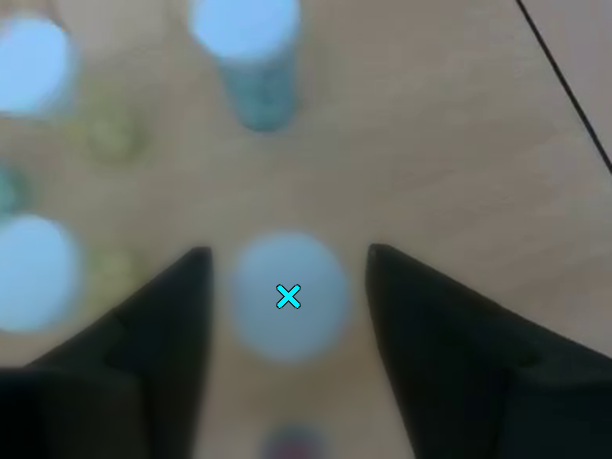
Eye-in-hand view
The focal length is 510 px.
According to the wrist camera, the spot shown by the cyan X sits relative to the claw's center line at 0.3 cm down.
